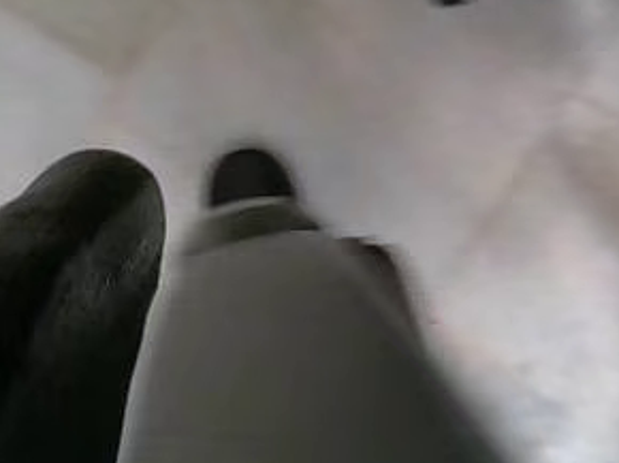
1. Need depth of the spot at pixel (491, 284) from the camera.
The depth is 23.9 in.
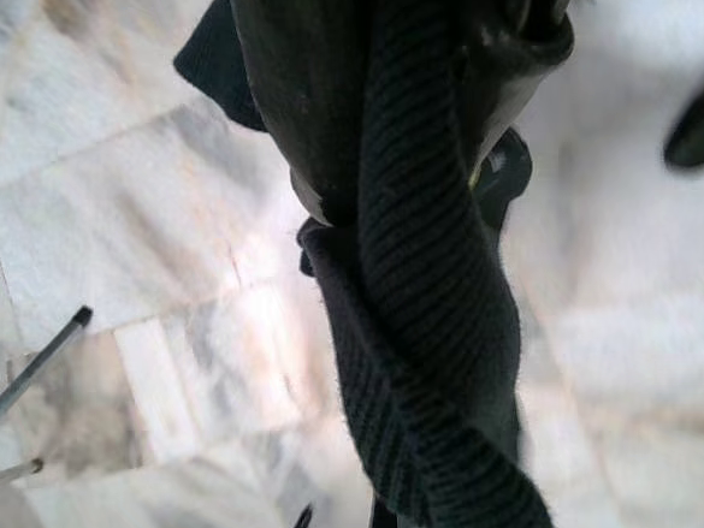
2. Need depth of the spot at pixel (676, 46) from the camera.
The depth is 23.6 in.
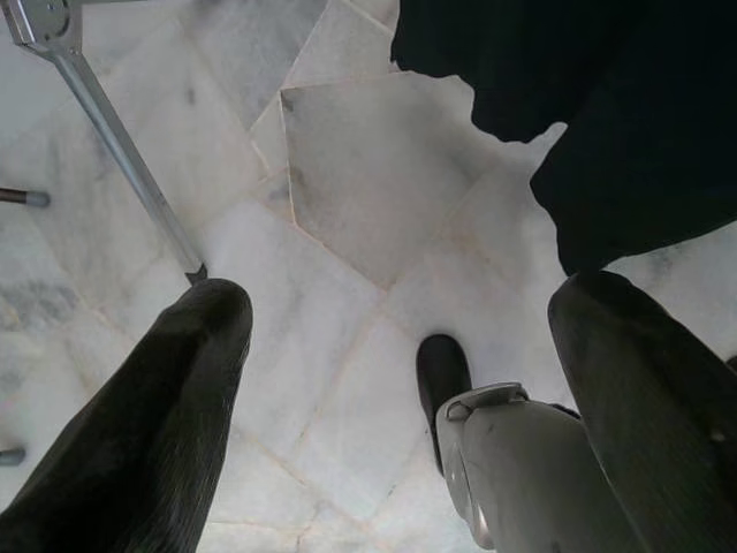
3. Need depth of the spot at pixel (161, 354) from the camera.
The depth is 2.6 in.
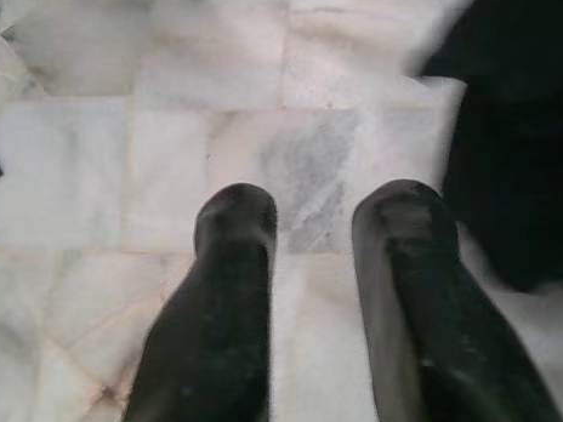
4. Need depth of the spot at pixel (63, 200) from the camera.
The depth is 32.0 in.
